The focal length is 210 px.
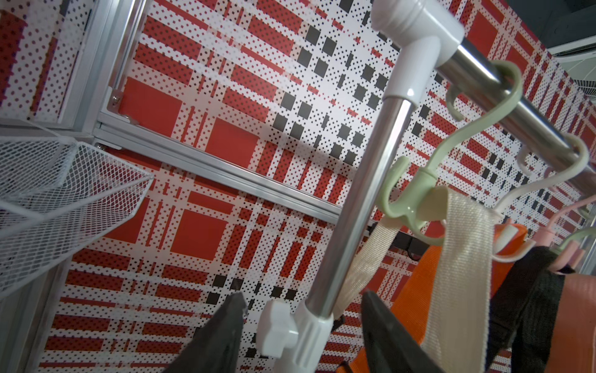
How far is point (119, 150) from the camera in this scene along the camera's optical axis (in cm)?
28.5

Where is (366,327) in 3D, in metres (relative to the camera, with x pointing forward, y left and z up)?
(0.079, -0.025, -0.050)

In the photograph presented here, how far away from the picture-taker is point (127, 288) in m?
0.327

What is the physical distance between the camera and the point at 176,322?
36.4 cm

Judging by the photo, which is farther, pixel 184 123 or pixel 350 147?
pixel 350 147

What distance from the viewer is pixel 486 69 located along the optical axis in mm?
140

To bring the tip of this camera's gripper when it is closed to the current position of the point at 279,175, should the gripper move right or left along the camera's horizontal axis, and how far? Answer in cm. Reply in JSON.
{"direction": "left", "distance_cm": 3.7}

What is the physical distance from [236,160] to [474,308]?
1.011 feet

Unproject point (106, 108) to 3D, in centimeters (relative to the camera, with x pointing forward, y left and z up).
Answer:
(25.0, 23.4, 8.6)

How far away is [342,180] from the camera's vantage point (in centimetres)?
38.9

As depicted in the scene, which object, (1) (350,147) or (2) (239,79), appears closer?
(2) (239,79)

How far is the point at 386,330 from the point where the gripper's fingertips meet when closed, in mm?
38

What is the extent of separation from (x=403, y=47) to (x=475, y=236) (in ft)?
0.382

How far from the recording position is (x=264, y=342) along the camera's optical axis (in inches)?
4.97

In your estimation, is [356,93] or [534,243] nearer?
[534,243]

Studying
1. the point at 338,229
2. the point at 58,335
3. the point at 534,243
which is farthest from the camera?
the point at 58,335

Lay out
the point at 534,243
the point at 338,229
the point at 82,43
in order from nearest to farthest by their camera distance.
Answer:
the point at 338,229
the point at 534,243
the point at 82,43

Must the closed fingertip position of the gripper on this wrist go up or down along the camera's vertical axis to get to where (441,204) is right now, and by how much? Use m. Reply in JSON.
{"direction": "up", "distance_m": 0.037}

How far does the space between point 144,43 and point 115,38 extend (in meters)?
0.032

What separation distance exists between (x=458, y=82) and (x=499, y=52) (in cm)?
45.9

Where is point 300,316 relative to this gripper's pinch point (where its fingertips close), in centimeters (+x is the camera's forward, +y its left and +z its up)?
(4.3, 0.1, -3.1)

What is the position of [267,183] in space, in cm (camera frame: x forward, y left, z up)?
(31.9, 5.2, 0.2)

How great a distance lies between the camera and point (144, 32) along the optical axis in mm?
269

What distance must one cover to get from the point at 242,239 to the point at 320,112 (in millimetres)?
244

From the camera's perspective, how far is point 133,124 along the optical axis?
0.868ft

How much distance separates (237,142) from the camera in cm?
32.6

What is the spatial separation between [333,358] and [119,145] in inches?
22.55
